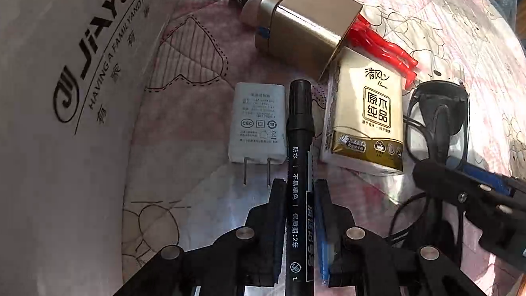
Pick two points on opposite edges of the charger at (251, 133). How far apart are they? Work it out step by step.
True size ≈ 2.9 cm
Edges: (230, 133), (285, 135)
Apparent size = √((285 - 230)² + (135 - 133)²) = 55 px
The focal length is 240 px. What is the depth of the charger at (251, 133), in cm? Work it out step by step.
Depth = focal length × true size / apparent size = 240 × 2.9 / 55 = 12.7 cm
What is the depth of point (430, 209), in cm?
14.1
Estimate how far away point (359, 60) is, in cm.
15.9
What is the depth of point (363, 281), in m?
0.056
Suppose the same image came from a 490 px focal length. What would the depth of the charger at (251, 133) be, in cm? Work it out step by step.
Depth = focal length × true size / apparent size = 490 × 2.9 / 55 = 25.8 cm
